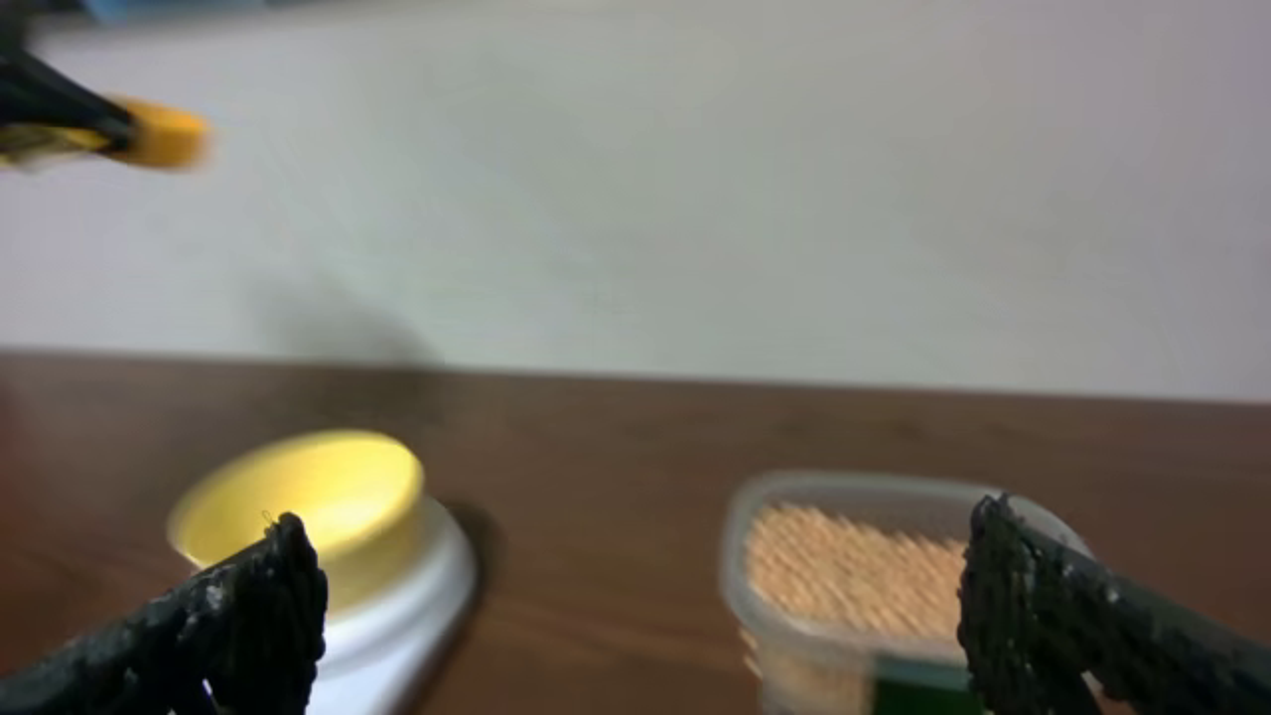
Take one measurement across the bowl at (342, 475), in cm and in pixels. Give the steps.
Actual span ≈ 12.8 cm
Edges: (213, 472), (424, 549)
Span in pixels = sqrt((424 - 213)^2 + (549 - 472)^2) = 225 px
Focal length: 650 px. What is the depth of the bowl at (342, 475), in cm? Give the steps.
Depth = focal length * actual span / span in pixels = 650 * 12.8 / 225 = 37.0 cm
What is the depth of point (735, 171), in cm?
56.5
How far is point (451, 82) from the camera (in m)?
0.583
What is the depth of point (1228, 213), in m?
0.498
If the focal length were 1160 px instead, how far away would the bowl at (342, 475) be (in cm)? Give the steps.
Depth = focal length * actual span / span in pixels = 1160 * 12.8 / 225 = 66.0 cm
